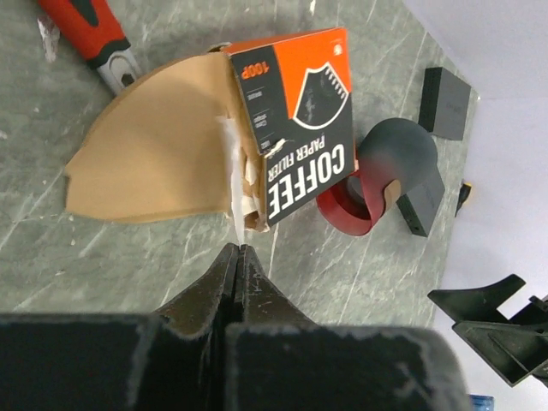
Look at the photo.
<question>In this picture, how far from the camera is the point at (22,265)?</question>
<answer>About 0.210 metres</answer>
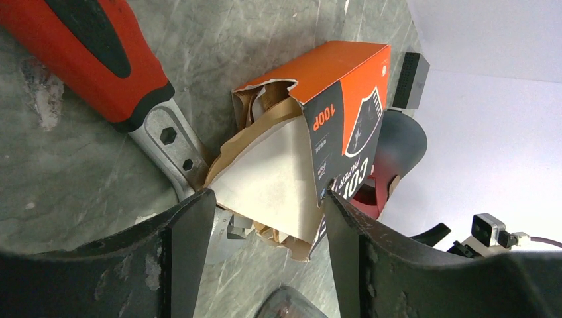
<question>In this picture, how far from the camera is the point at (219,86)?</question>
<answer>About 0.164 metres</answer>
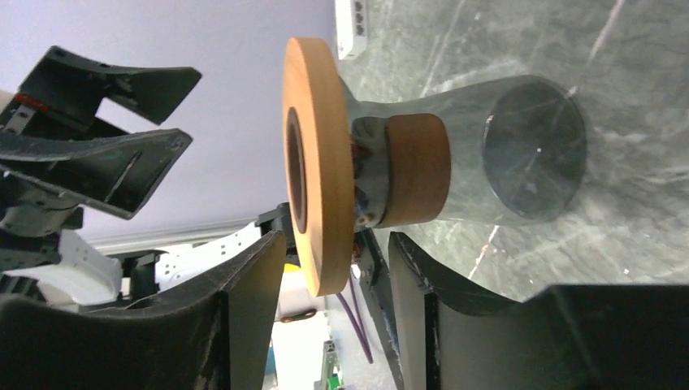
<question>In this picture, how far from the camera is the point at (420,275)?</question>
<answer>About 0.093 metres</answer>
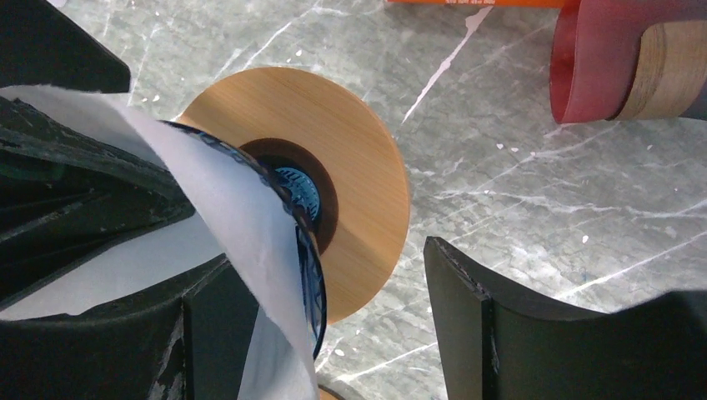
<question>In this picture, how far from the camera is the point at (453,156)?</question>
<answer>About 0.279 metres</answer>
